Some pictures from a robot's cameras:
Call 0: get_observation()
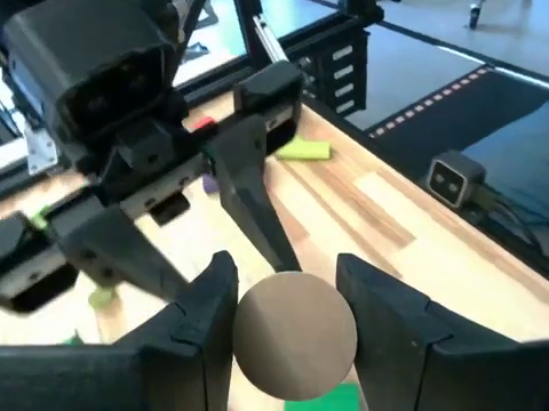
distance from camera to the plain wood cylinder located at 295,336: 9 cm
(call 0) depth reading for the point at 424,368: 6 cm
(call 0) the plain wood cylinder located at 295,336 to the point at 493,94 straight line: 210 cm
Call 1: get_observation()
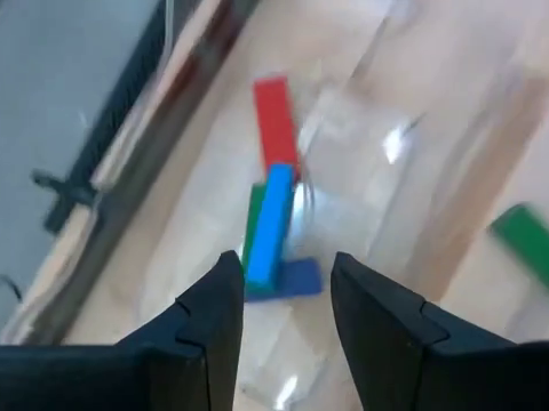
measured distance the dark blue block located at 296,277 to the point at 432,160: 13 cm
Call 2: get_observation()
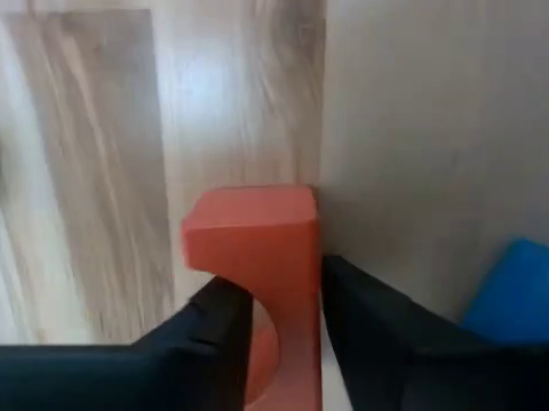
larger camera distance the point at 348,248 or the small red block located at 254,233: the point at 348,248
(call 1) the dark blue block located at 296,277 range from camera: 25 cm
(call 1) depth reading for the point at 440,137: 27 cm
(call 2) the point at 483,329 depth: 9 cm
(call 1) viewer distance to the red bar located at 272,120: 26 cm
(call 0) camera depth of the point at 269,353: 9 cm
